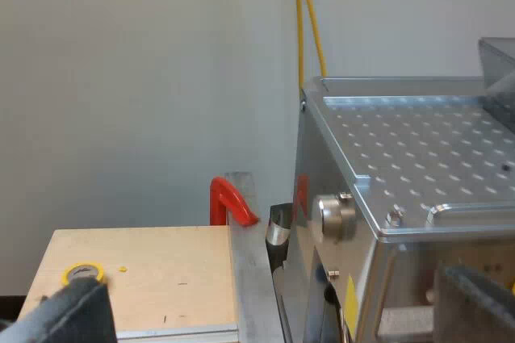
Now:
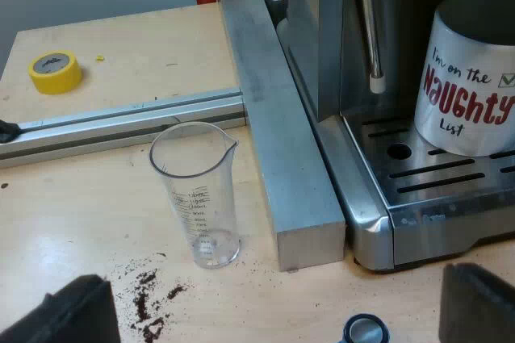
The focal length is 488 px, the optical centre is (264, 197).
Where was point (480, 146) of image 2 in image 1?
out of view
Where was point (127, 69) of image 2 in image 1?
[145, 283]
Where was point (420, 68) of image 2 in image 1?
out of view
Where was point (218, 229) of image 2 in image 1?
out of view
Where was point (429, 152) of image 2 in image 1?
out of view
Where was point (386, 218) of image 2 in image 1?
out of view
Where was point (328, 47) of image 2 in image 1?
[311, 330]
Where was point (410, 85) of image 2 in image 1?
out of view
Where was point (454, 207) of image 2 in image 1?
out of view
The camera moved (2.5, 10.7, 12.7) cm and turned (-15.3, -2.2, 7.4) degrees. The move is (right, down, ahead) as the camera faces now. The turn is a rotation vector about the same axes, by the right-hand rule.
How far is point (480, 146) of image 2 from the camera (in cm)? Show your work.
Same point in image 1: out of view, so can't triangulate
Depth ≈ 36.7 cm
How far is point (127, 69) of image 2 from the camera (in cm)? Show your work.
Same point in image 1: (145, 283)
Lens distortion: small
With the camera's turn undone = (145, 283) rotated by (15.3, 2.2, -7.4) degrees = (170, 165)
Disparity in y = 165 - 69 = 96 px
Pixels from centre = 165 - 197 = -32 px
Depth = (focal length × move down - pixels from centre × move ahead) / disparity = (488 × 10.7 - (-32) × 12.7) / 96 = (5221.6 - (-406.4)) / 96 = 5628 / 96 = 58.6 cm
